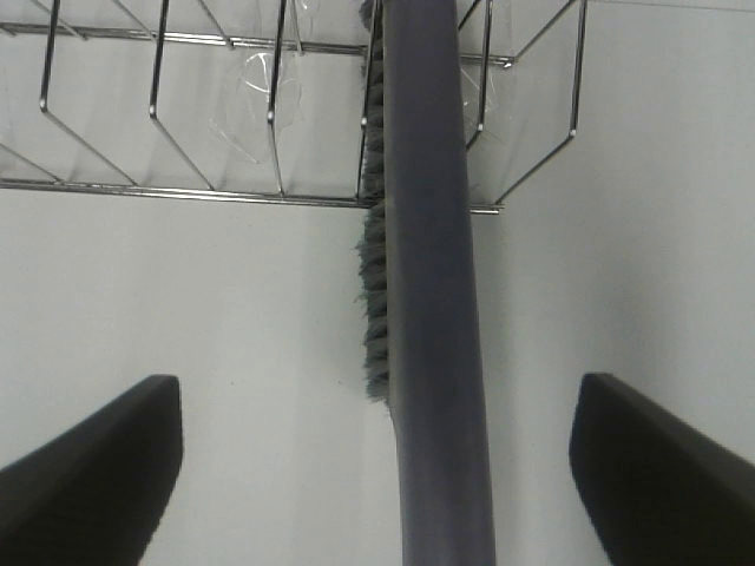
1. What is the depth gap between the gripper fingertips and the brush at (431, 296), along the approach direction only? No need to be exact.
approx. 80 mm
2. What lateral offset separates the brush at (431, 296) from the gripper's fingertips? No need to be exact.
right 19 mm
